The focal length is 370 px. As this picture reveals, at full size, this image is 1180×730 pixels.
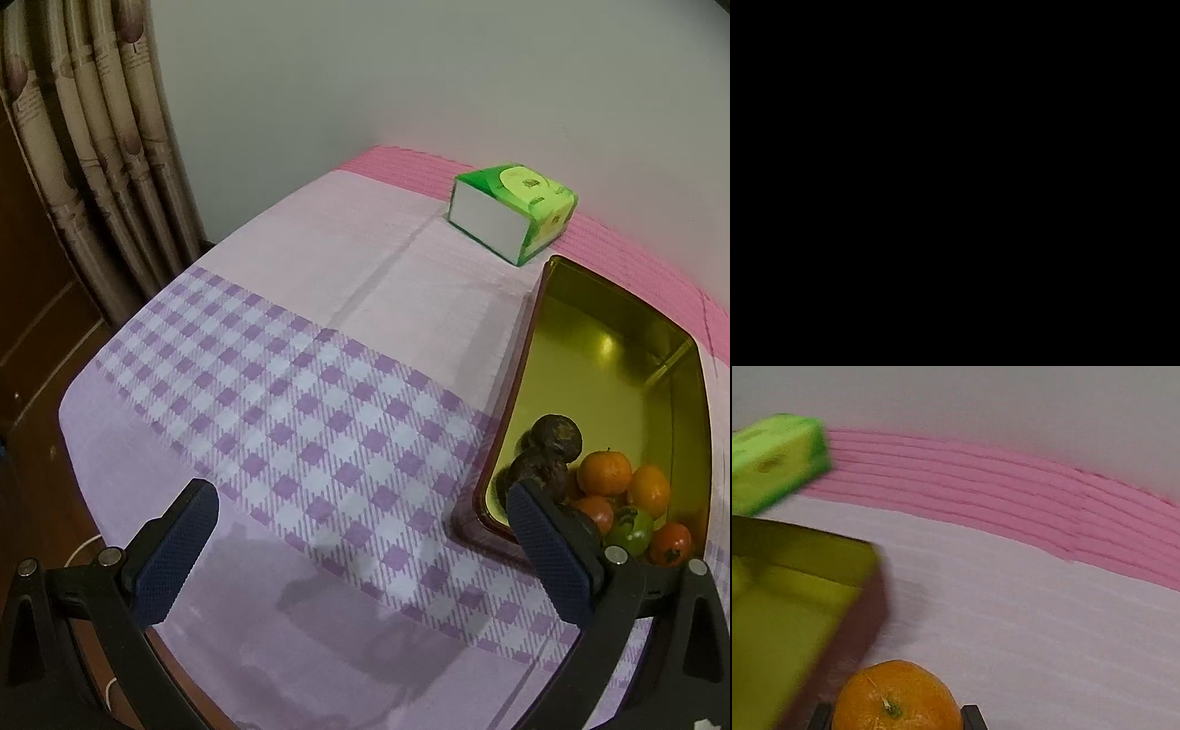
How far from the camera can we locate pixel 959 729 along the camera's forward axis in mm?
100

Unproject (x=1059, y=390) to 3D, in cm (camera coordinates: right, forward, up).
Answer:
(10.8, 33.9, 16.3)

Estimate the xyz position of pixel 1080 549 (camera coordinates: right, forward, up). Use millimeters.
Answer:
(101, 287, 2)

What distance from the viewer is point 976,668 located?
0.205 m

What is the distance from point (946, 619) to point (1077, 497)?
0.193 m

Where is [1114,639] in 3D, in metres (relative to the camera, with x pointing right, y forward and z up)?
(0.106, 0.222, -0.055)

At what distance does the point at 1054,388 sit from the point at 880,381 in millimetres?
202

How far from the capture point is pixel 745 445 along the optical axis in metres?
0.311

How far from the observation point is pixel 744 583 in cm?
25.4

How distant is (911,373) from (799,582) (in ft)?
0.894

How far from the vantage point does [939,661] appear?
0.684ft

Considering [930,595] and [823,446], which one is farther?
[823,446]

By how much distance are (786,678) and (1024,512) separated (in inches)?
9.21

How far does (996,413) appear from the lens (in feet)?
1.257

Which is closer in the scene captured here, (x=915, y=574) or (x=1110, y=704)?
(x=1110, y=704)

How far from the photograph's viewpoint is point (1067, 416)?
353 millimetres

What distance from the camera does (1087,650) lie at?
21.6cm

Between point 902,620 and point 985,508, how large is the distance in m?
0.138

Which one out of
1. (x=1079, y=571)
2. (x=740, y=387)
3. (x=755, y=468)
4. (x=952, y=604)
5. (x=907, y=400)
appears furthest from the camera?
(x=740, y=387)

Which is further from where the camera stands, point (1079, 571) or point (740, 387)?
point (740, 387)

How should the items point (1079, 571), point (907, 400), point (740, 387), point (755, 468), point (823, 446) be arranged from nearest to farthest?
1. point (1079, 571)
2. point (755, 468)
3. point (823, 446)
4. point (907, 400)
5. point (740, 387)

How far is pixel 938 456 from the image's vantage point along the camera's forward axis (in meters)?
0.397

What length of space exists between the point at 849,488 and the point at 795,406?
0.224 metres
